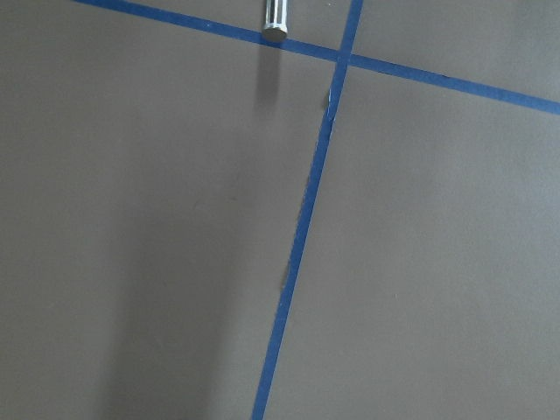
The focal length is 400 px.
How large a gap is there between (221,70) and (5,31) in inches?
7.46

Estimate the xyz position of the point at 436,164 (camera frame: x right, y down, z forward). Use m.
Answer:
(0.131, -0.038, 0.342)

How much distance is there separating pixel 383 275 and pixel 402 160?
98 mm

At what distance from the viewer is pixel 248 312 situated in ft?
1.116

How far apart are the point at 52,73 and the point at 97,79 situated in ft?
0.127

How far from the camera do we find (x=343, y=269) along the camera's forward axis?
1.117 feet

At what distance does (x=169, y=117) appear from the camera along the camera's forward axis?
34.4 cm

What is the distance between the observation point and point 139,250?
342mm

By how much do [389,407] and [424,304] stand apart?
0.296ft

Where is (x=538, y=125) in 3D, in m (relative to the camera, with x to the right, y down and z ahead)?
(0.218, -0.070, 0.342)

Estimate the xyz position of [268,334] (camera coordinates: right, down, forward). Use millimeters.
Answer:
(-11, 106, 340)

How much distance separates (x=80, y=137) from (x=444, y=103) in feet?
1.020

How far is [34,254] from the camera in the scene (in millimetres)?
342

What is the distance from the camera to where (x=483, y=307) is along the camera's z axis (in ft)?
1.113

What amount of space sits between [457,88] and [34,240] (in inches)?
14.97

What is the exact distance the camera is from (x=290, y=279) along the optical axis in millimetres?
341

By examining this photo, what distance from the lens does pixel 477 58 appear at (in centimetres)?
34.3

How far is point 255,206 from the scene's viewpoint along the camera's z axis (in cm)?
34.2
